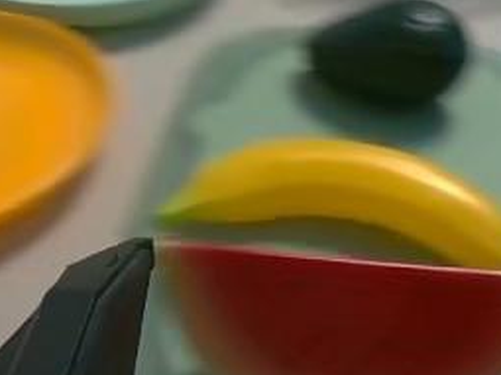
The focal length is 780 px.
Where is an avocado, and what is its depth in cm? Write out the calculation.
Location: (395, 53)
Endpoints: (309, 53), (466, 53)
Span in pixels = 466 − 309 = 157 px
Physical span ≈ 8.4 cm
Distance = focal length × physical span / span in pixels = 780 × 8.4 / 157 = 41.7 cm
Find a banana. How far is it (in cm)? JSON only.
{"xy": [287, 177], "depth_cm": 34.0}
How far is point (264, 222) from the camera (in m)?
0.35
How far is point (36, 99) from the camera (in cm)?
40.8
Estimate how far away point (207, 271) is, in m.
0.24
